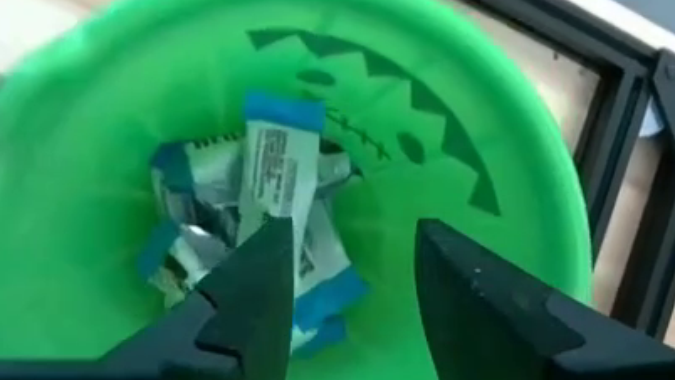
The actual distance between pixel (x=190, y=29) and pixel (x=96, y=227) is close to 85 millimetres.
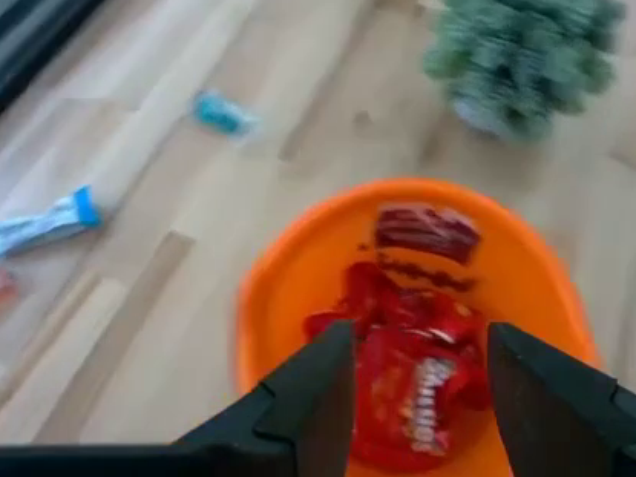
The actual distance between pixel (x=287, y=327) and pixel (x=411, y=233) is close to 88 millimetres.
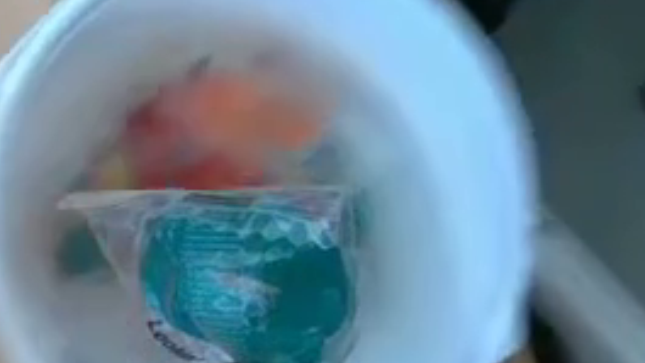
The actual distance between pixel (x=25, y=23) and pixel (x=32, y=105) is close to 111 millimetres.
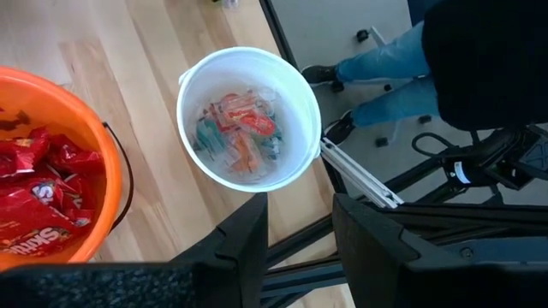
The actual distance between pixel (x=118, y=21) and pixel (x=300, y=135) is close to 271 millimetres.
